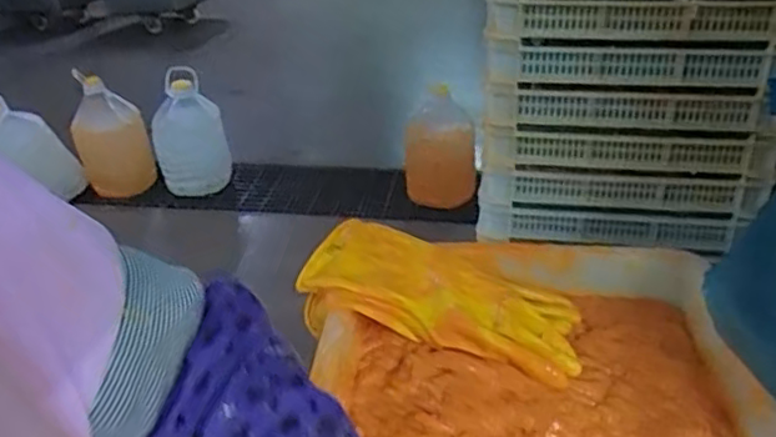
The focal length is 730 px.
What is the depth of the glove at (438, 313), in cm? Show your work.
Edge pixels: (301, 269), (573, 327)
Real size: about 30.2 cm
Size in the image = sqrt((573 - 301)^2 + (327 - 269)^2) = 278 px
Distance from the camera = focal length * real size / size in the image = 730 * 30.2 / 278 = 79.3 cm
